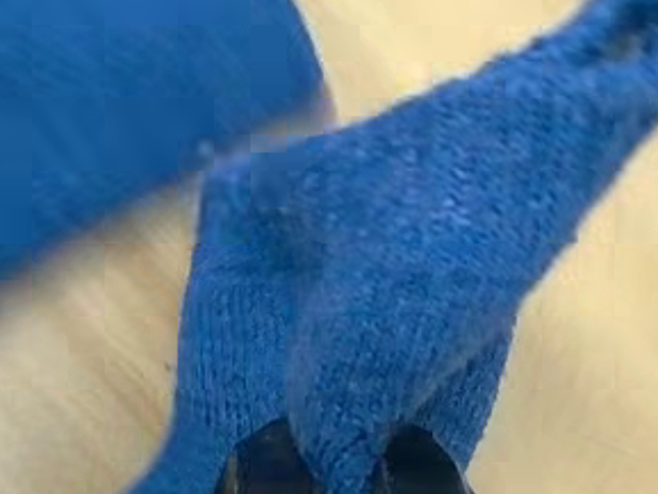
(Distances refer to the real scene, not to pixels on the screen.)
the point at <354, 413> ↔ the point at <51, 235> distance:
70 mm
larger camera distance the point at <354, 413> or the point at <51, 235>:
the point at <51, 235>
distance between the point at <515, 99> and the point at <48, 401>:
80 mm
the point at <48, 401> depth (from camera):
126 mm
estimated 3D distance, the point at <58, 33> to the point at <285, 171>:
56 mm
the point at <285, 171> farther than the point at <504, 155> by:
21 mm
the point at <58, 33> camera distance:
138 mm
